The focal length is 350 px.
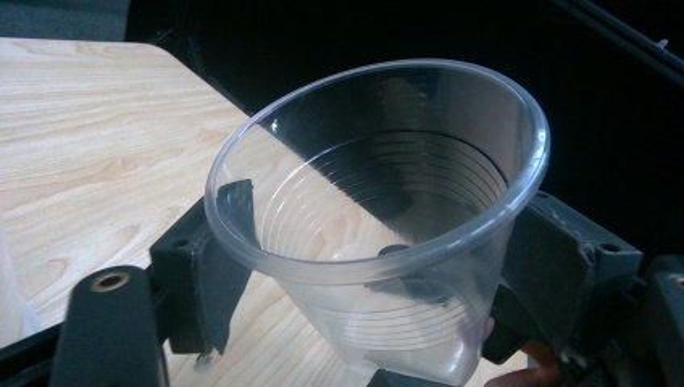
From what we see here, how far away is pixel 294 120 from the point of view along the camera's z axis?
11.3 centimetres

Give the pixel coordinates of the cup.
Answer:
[379,242]

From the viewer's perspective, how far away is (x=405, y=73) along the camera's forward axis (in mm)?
104

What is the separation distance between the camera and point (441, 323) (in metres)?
0.081

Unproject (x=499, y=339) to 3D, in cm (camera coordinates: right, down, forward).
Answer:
(7.5, 6.9, 16.3)

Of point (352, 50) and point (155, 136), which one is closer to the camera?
point (155, 136)

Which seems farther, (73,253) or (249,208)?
(73,253)

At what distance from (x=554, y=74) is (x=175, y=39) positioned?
1.187m

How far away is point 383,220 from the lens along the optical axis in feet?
0.499

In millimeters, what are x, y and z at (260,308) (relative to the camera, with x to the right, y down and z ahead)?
(-58, 85, 255)

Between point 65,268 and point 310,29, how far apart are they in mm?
905

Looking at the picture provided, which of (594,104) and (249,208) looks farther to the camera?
(594,104)

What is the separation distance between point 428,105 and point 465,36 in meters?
0.802

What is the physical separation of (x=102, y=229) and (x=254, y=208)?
201 millimetres

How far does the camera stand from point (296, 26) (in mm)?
982

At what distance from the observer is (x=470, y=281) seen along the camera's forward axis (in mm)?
72

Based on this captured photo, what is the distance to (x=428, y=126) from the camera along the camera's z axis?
11.0 centimetres

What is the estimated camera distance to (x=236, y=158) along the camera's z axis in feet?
0.300
